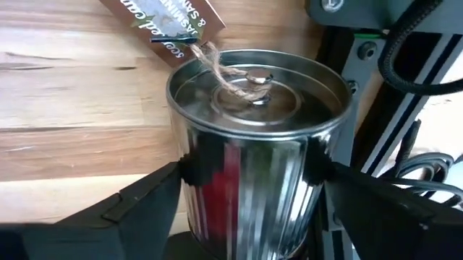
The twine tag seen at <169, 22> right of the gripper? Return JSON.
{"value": false}
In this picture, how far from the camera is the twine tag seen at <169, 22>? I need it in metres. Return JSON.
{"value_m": 0.105}
